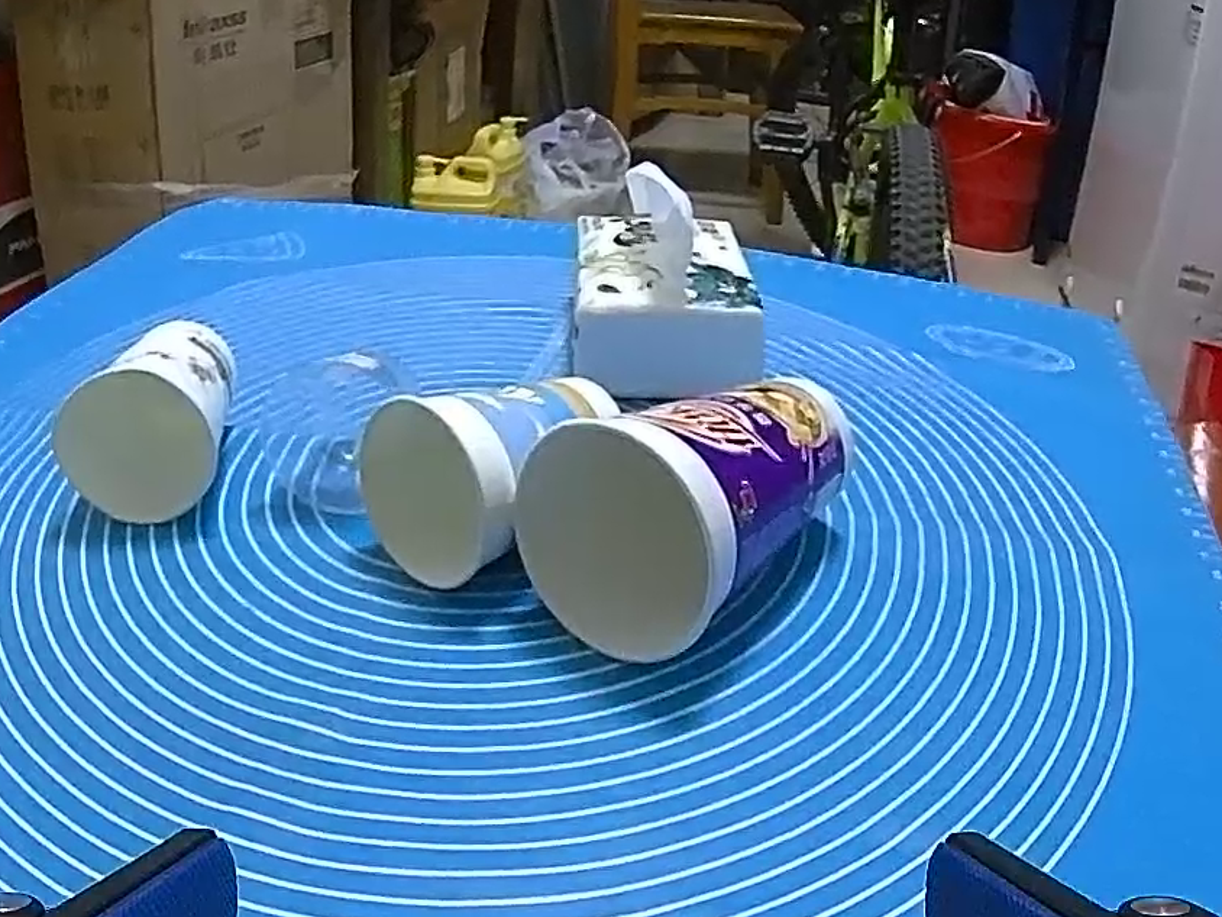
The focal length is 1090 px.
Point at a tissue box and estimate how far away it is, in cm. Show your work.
Location: (645, 342)
Opposite edges: (572, 307), (762, 307)
Size in the image = 762 - 572 = 190 px
True size ≈ 8.9 cm
Depth = focal length · true size / size in the image = 1090 · 8.9 / 190 = 51.1 cm
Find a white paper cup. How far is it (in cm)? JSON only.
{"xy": [138, 433], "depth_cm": 39.6}
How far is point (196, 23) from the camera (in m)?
1.033
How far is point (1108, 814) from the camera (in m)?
0.314
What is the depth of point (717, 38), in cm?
199.4
